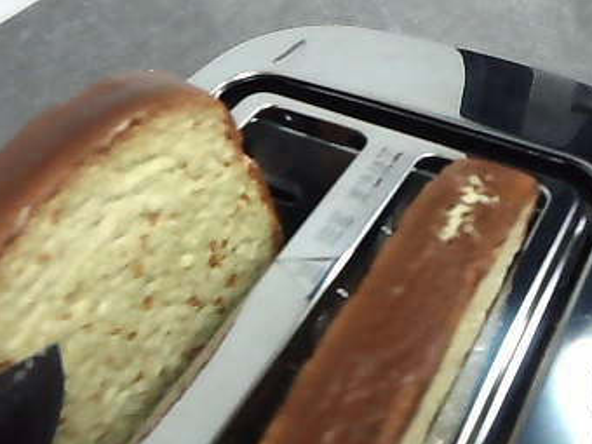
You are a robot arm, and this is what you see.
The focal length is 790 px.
Depth of the spot at (375, 53) from the viewer? Answer in cm. Number only. Answer: 26.0
Need the farther of the spot at (279, 199) and the spot at (63, 121) from the camera. Answer: spot at (279, 199)
How do the spot at (21, 235) and the spot at (383, 161) compare, which is closer to the camera? Answer: spot at (21, 235)
Estimate the distance between the camera and the spot at (127, 148). Answer in cm. Number only. Answer: 16.8
